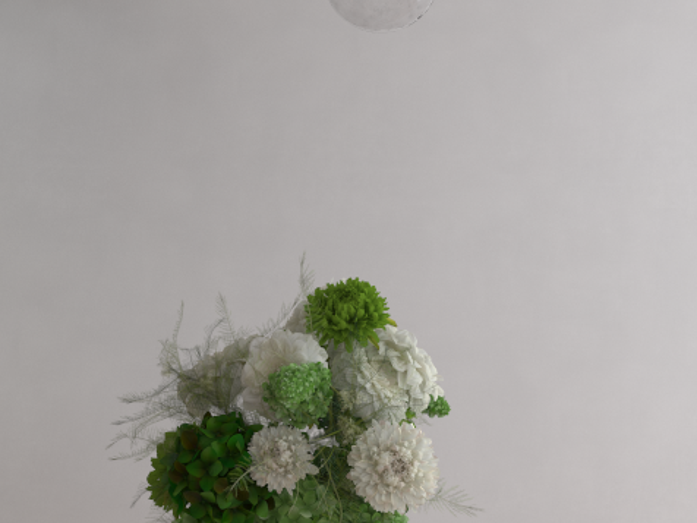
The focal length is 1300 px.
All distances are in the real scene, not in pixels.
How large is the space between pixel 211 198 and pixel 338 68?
1.66 ft

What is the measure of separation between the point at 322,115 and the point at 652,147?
87cm

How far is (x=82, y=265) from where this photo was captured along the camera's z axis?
3.59 metres

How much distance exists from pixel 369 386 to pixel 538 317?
7.14 feet

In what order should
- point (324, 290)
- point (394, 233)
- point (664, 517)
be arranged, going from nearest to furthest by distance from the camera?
1. point (324, 290)
2. point (664, 517)
3. point (394, 233)

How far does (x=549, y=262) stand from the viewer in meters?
3.40

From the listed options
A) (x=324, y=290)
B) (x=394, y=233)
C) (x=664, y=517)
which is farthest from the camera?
(x=394, y=233)

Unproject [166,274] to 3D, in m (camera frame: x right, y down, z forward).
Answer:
(-0.50, 0.04, 3.55)

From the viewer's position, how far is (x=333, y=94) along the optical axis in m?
3.58

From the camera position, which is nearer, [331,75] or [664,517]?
[664,517]

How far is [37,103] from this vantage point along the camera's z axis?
12.2 ft

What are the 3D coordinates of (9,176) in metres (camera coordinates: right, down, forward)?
(-0.98, -0.24, 3.68)

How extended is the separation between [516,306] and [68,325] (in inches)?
47.9

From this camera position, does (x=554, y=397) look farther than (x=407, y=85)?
No

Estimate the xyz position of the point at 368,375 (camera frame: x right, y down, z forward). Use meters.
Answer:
(0.02, 0.11, 1.24)

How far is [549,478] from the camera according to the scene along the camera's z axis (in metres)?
3.29

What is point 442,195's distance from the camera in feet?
11.4

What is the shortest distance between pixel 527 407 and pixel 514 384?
66 mm

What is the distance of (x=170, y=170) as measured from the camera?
361cm

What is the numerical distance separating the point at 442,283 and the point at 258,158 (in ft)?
2.02

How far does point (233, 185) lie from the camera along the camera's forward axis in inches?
141

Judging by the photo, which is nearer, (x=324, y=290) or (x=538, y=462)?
(x=324, y=290)

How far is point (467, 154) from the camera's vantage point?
11.4ft
